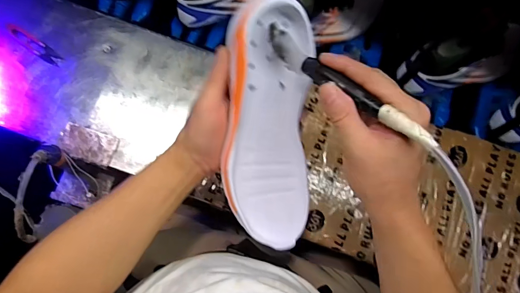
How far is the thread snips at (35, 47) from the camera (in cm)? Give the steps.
Edge pixels: (7, 26), (59, 62)
Real size across the line of sight ≈ 10.2 cm
Apparent size = sqrt((59 - 7)^2 + (62 - 26)^2) = 63 px
Focal length ≈ 350 px
Depth = focal length * real size / apparent size = 350 * 10.2 / 63 = 56.7 cm
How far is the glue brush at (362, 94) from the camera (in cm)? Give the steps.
Edge pixels: (270, 34), (436, 153)
Real size across the line of sight ≈ 17.3 cm
Apparent size = sqrt((436 - 270)^2 + (153 - 34)^2) = 204 px
Depth = focal length * real size / apparent size = 350 * 17.3 / 204 = 29.7 cm
